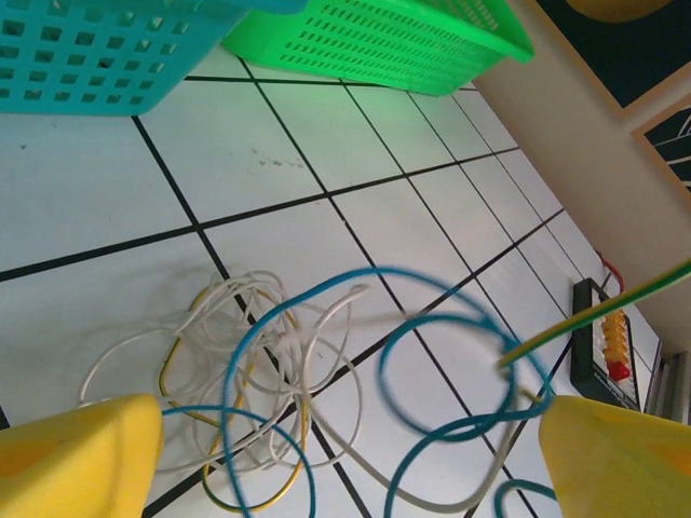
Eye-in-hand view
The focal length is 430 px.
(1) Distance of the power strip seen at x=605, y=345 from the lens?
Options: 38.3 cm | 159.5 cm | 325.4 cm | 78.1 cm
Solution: 38.3 cm
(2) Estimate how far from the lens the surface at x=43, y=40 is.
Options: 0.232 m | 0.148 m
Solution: 0.148 m
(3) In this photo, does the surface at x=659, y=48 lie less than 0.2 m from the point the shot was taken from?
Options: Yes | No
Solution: No
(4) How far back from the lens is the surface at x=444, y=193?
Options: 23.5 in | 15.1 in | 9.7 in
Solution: 15.1 in
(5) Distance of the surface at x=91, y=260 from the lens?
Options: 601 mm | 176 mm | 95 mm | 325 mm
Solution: 176 mm
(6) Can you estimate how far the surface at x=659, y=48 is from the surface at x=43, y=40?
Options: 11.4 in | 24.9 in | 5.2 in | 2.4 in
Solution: 24.9 in
